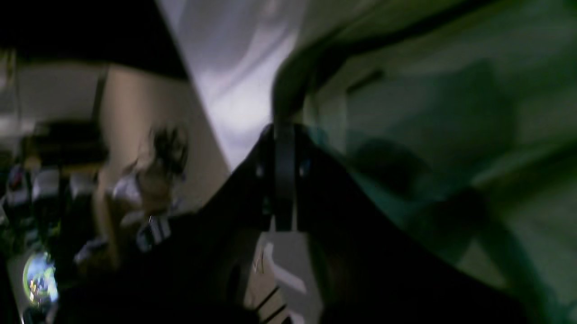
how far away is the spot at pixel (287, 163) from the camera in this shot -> About 88 mm
